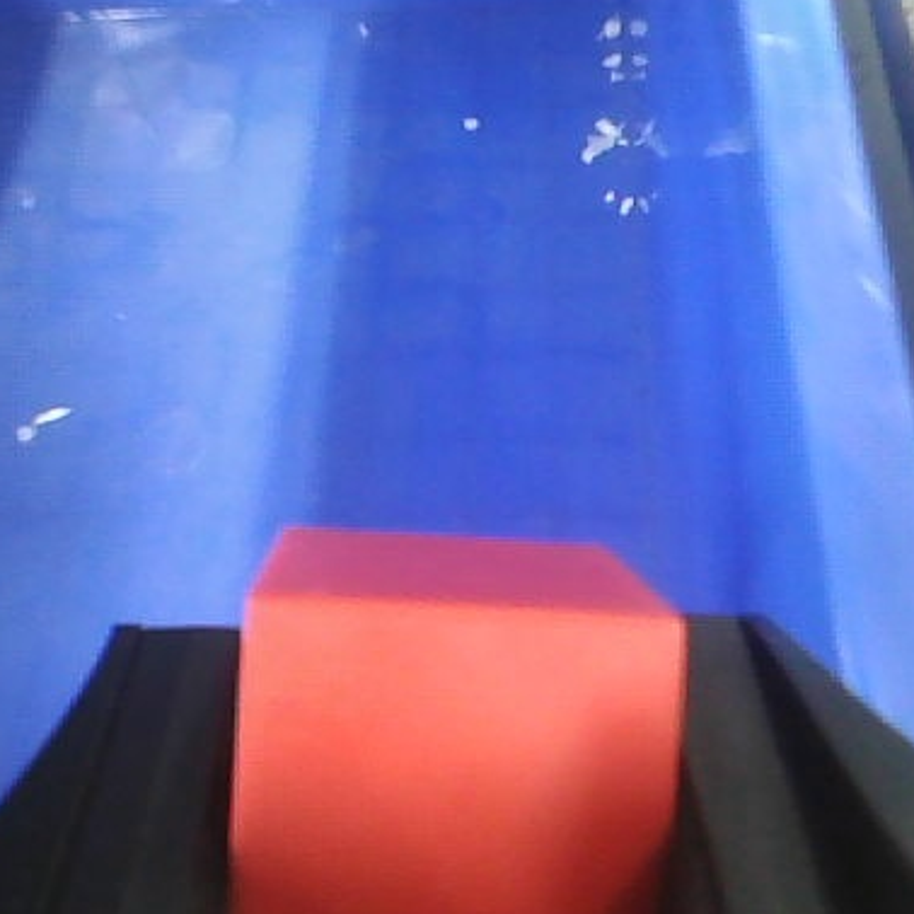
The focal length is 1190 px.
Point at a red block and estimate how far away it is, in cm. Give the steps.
Position in the image: (463, 707)
Edges: (237, 761), (674, 786)
Apparent size = √((674 - 237)² + (786 - 761)²) = 438 px
Real size ≈ 3.4 cm
Depth = focal length × real size / apparent size = 1190 × 3.4 / 438 = 9.2 cm
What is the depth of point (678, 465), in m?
0.370
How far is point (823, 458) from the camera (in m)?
0.184
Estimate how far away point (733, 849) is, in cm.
8.4
